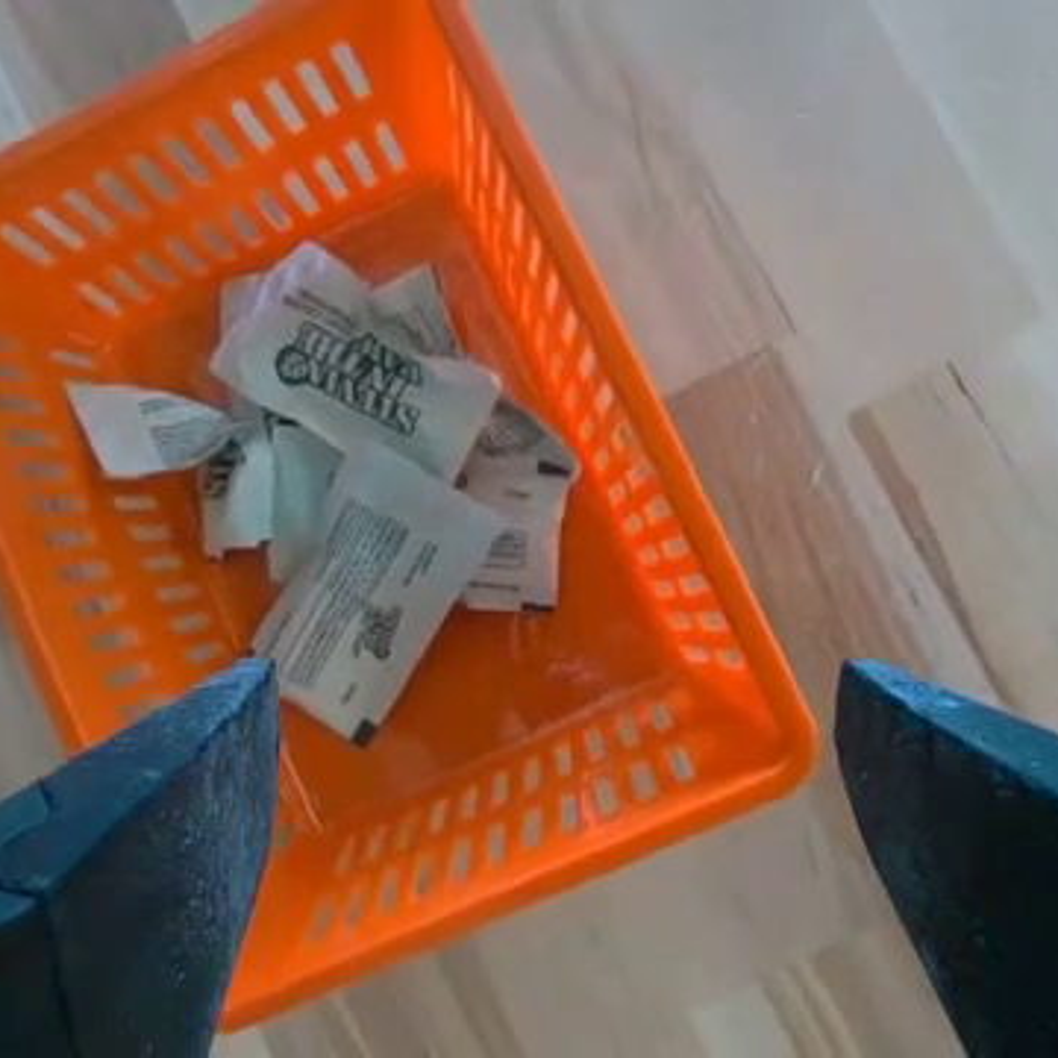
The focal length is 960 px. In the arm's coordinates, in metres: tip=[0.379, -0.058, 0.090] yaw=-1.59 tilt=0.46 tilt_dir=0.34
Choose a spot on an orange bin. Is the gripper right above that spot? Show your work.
Orange bin: pixel (601, 724)
Where the gripper would land: (609, 653)
Error right in the picture ≈ -0.002 m
Error up in the picture ≈ -0.015 m
Picture right, in the arm's axes = (cos(yaw), sin(yaw)) = (cos(-1.59), sin(-1.59)) = (-0.019, -1.000)
Picture up, in the arm's axes = (-sin(yaw), cos(yaw)) = (1.000, -0.019)
Move = error right * picture right + error up * picture up = -0.002 * (-0.019, -1.000) + (-0.015) * (1.000, -0.019) = (-0.015, 0.002) m
Target = tip + move = (0.379, -0.058) + (-0.015, 0.002) = (0.364, -0.056) m
Distance to move = sqrt((-0.015)^2 + 0.002^2) = 0.015 m
Lined up (within 0.02 m)? 0.015 < 0.02, so yes
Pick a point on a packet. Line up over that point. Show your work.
Packet: pixel (354, 621)
Where the gripper would land: (609, 653)
Error right in the picture ≈ -0.052 m
Error up in the picture ≈ 0.006 m
Picture right, in the arm's axes = (cos(yaw), sin(yaw)) = (cos(-1.59), sin(-1.59)) = (-0.019, -1.000)
Picture up, in the arm's axes = (-sin(yaw), cos(yaw)) = (1.000, -0.019)
Move = error right * picture right + error up * picture up = -0.052 * (-0.019, -1.000) + 0.006 * (1.000, -0.019) = (0.007, 0.052) m
Target = tip + move = (0.379, -0.058) + (0.007, 0.052) = (0.386, -0.006) m
Distance to move = sqrt(0.007^2 + 0.052^2) = 0.052 m
Already lined up (within 0.02 m)? 0.052 >= 0.02, so no
